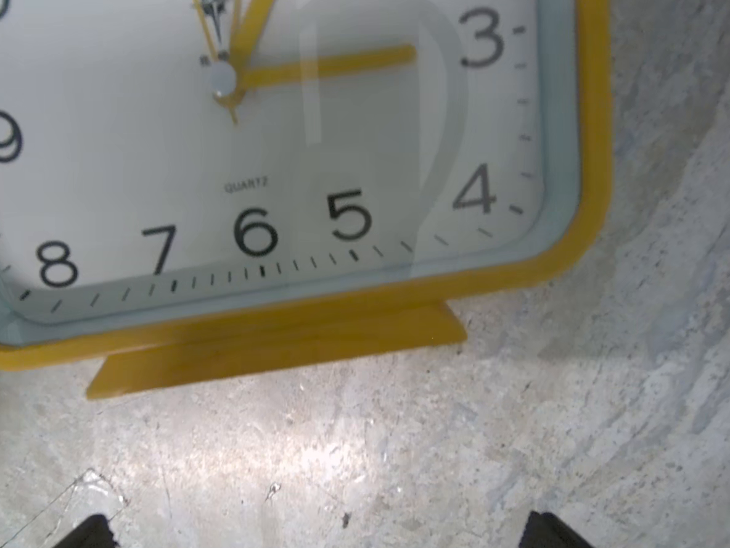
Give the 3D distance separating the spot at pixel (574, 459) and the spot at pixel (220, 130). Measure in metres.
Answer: ~0.148 m
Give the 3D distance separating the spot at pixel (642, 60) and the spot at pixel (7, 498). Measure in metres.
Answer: ~0.248 m
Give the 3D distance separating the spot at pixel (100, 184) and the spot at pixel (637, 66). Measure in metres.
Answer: ~0.148 m
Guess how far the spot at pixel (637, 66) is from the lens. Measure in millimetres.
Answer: Estimated at 132 mm.
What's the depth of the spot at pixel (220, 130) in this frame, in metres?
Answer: It's about 0.098 m away.
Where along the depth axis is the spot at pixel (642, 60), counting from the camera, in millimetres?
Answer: It's 132 mm away.
